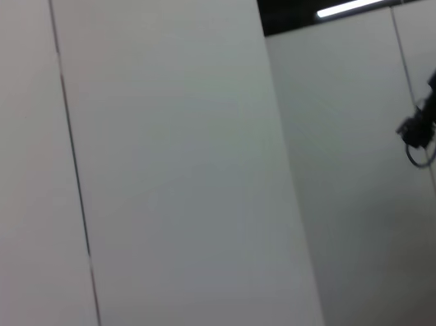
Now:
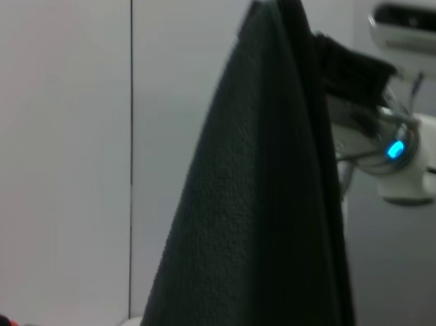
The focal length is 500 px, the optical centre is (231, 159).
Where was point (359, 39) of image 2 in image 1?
[305, 179]
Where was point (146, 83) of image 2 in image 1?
[112, 299]
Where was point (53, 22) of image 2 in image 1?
[10, 285]
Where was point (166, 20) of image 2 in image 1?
[121, 233]
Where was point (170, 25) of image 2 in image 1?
[126, 237]
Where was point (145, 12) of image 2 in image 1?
[99, 231]
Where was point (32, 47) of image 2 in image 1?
out of view
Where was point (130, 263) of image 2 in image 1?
out of view
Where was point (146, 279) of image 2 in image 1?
out of view
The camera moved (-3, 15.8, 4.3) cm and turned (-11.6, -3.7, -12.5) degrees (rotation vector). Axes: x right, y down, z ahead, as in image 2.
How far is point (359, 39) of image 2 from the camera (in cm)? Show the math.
Match in image 1: (305, 179)
Lens distortion: small
Corrected for the turn = (305, 179) rotated by (11.6, 3.7, 12.5) degrees = (344, 97)
Parallax in y = 97 − 39 = 58 px
Pixels from centre = 97 − 159 = -62 px
Depth = (focal length × move down − pixels from centre × move ahead) / parallax = (500 × 15.8 − (-62) × 4.3) / 58 = (7900 − (-266.6)) / 58 = 8166.6 / 58 = 140.8 cm
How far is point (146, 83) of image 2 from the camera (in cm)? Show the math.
Match in image 1: (112, 299)
Lens distortion: small
Corrected for the turn = (112, 299) rotated by (11.6, 3.7, 12.5) degrees = (133, 170)
Parallax in y = 170 − 83 = 87 px
Pixels from centre = 170 − 159 = 11 px
Depth = (focal length × move down − pixels from centre × move ahead) / parallax = (500 × 15.8 − 11 × 4.3) / 87 = (7900 − 47.3) / 87 = 7852.7 / 87 = 90.3 cm
